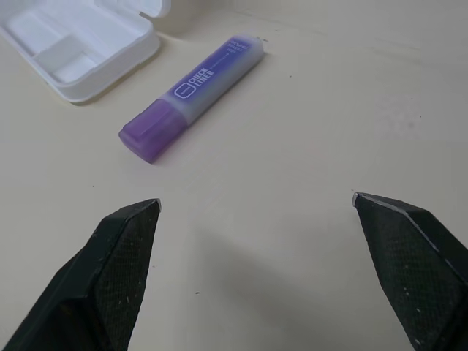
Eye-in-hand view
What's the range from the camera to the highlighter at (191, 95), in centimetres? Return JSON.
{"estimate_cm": 17.5}
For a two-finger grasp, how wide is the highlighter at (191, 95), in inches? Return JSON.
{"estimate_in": 1.0}
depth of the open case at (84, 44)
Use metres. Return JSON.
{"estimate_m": 0.232}
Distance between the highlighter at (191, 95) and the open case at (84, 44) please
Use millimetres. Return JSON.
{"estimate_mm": 125}
